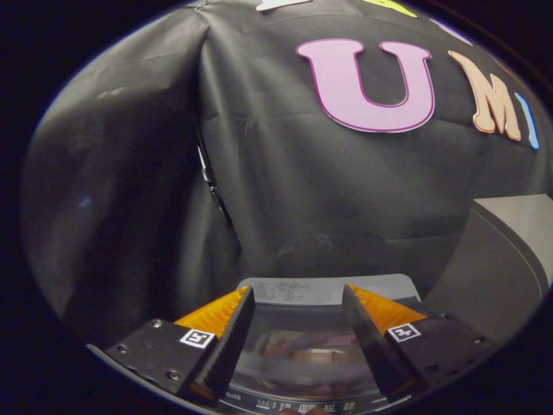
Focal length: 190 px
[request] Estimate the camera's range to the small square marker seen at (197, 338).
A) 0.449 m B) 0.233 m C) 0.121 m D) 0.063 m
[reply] D)
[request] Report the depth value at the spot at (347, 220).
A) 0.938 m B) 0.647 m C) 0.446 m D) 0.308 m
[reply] C)
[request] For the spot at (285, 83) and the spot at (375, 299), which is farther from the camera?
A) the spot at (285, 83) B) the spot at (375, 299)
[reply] A)
